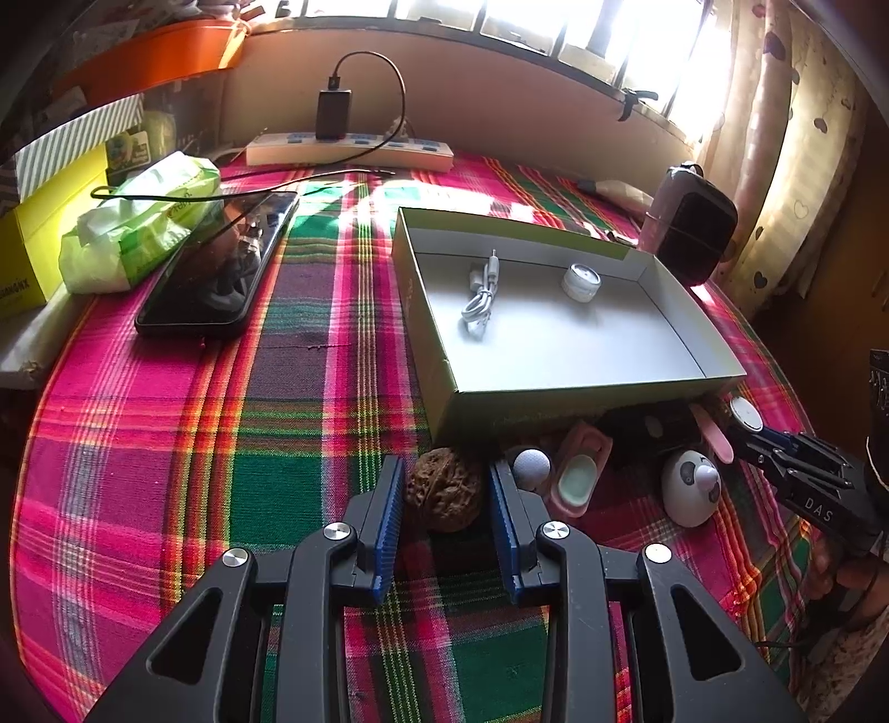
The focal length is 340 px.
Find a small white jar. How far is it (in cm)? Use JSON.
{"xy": [581, 281], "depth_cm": 22.3}
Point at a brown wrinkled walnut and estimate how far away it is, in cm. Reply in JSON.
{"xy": [443, 490], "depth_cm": 10.5}
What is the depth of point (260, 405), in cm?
13.2
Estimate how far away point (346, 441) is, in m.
0.13
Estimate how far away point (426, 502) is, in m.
0.10
